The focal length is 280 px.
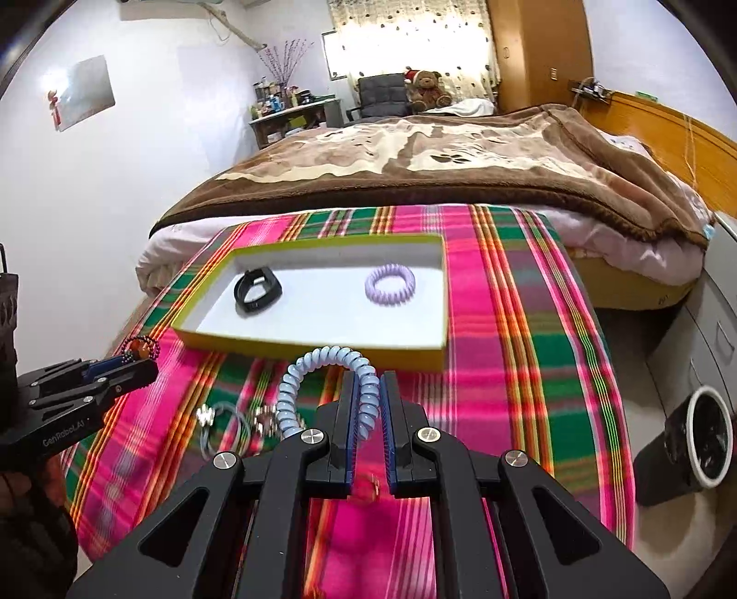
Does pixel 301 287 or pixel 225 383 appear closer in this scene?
pixel 225 383

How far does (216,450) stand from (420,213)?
38.1 cm

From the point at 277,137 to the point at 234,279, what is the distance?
237.6 centimetres

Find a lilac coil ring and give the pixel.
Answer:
(389, 284)

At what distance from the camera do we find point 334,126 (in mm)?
2055

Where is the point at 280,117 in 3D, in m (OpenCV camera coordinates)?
(-0.778, -1.748, 2.064)

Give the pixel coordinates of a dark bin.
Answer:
[691,443]

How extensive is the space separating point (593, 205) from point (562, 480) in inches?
21.08

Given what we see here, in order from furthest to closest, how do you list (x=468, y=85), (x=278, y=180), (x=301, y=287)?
(x=468, y=85) > (x=278, y=180) > (x=301, y=287)

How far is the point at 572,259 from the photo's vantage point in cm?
48.2

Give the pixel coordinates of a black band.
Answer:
(257, 291)

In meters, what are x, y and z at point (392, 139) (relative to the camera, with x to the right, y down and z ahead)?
(0.112, -0.723, 1.052)

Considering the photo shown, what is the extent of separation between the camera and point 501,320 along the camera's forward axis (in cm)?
23.1

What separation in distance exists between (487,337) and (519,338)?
1.13 inches

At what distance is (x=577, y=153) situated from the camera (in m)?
0.795

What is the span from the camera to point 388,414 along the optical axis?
0.279 feet

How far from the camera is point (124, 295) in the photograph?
1078mm

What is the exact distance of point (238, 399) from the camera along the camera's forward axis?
0.218m

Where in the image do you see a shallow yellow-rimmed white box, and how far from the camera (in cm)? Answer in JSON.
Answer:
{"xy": [322, 299], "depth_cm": 28.9}

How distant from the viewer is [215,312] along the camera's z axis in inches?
12.13

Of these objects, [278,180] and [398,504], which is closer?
[398,504]
